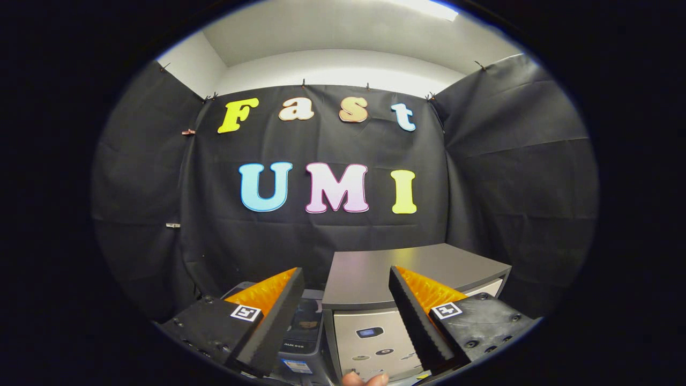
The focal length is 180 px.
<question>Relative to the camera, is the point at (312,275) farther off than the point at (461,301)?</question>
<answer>Yes</answer>
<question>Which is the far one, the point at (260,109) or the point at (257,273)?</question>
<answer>It's the point at (260,109).</answer>
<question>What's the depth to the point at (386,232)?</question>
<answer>Roughly 35.6 inches from the viewpoint.</answer>
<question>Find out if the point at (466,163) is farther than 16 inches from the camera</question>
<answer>Yes</answer>
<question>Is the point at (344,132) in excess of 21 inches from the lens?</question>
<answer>Yes</answer>
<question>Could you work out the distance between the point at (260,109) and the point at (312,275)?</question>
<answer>~46.8 inches</answer>
